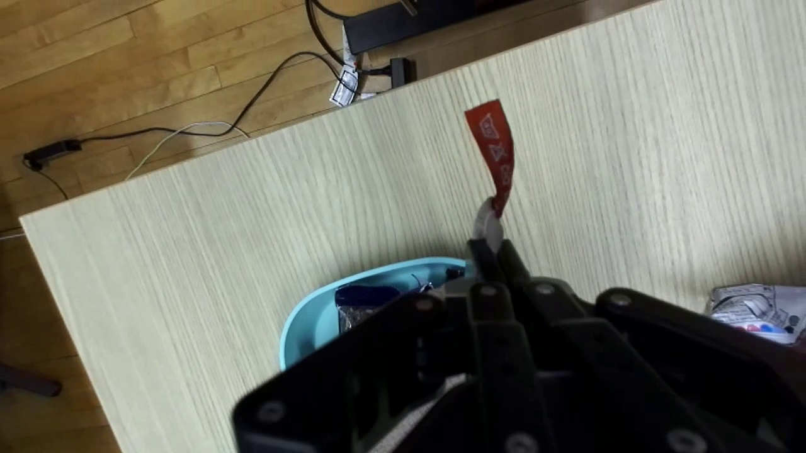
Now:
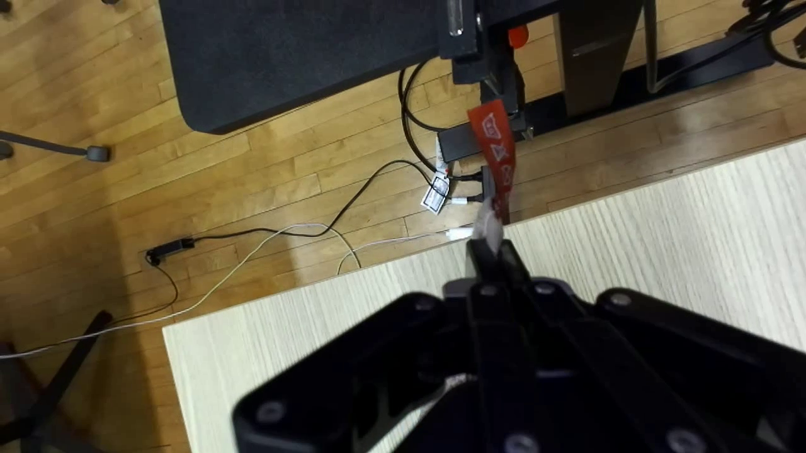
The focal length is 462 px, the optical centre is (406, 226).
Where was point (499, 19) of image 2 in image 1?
out of view
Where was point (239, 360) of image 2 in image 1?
[110, 245]
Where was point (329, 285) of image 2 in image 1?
[199, 163]
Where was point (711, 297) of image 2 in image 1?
[559, 160]
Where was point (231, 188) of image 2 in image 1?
[117, 82]
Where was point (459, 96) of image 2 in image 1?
out of view
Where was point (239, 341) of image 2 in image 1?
[108, 227]
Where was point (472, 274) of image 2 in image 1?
on the gripper
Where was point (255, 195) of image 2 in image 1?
[147, 90]
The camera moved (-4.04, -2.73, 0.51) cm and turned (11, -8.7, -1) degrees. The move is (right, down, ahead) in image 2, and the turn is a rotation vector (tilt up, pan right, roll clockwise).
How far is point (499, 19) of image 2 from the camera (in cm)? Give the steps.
Match in image 1: out of view, so can't triangulate
Depth: about 21.8 cm
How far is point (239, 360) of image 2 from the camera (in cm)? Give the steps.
Match in image 1: (110, 245)
Lens distortion: small
With the camera's turn undone = (110, 245) rotated by (-11, 8.7, 1) degrees = (194, 326)
Disparity in x = 194 - 239 = -45 px
Pixels from centre = 194 - 406 = -212 px
Depth = (focal length * move right - pixels from centre * move ahead) / disparity = (462 * (-4.04) - (-212) * 0.51) / (-45) = (-1866.48 - (-108.12)) / (-45) = -1758.36 / (-45) = 39.1 cm
